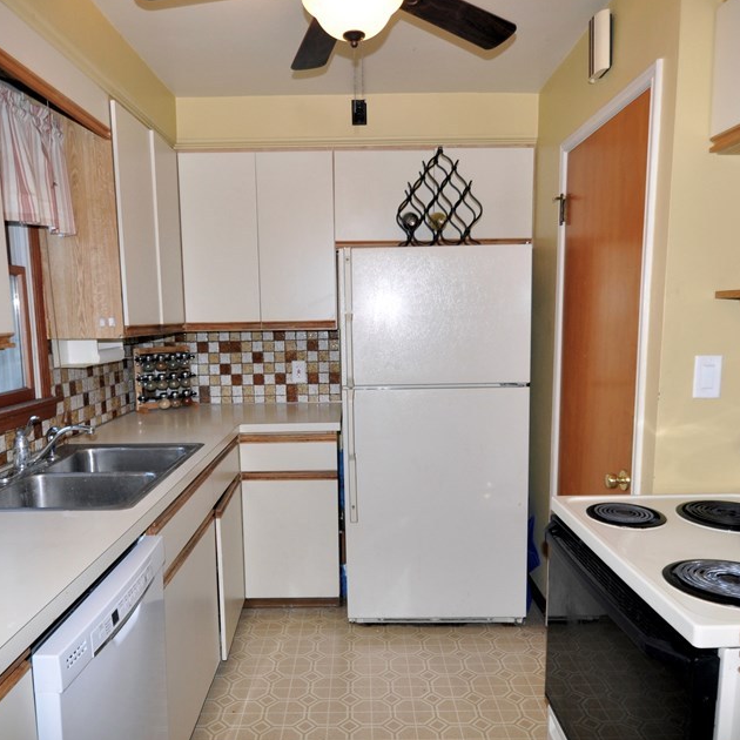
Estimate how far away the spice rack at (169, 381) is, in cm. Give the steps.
Edge pixels: (165, 345), (165, 408)
True span ≈ 34.8 cm
Span in the image = 408 - 345 = 63 px
Focal length ≈ 600 px
Distance = focal length · true span / span in the image = 600 · 34.8 / 63 = 331.4 cm
